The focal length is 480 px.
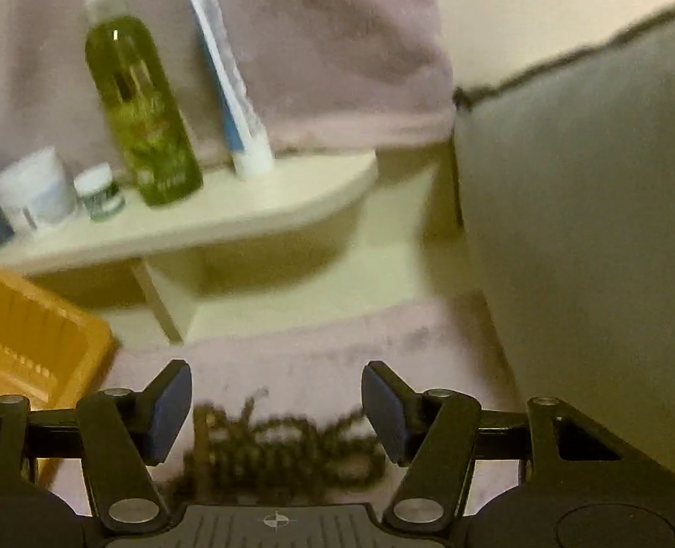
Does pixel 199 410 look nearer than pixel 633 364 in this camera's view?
No

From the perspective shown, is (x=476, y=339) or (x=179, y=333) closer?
(x=476, y=339)

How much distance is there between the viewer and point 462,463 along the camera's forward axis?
0.233 ft

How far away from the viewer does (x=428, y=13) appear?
11.42 inches

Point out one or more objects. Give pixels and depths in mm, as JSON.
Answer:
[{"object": "grey cushion", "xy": [633, 194], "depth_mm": 144}, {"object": "beads", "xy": [276, 447], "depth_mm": 253}]

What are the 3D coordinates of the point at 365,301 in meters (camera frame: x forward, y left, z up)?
(0.357, -0.021, -0.020)

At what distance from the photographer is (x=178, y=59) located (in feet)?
0.984

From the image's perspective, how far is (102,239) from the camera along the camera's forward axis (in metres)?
0.305

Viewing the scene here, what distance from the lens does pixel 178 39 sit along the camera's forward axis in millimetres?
292

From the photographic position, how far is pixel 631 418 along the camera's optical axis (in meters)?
0.142

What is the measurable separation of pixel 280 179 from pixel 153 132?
90 mm

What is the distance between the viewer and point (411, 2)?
0.284 metres

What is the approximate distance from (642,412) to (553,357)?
0.208 feet

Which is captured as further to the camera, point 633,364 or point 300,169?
point 300,169

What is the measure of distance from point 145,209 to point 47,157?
9.6 centimetres

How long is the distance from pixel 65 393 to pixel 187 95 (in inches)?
8.88

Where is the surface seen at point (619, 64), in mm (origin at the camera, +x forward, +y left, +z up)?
(160, -119, 83)

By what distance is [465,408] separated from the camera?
0.293 feet
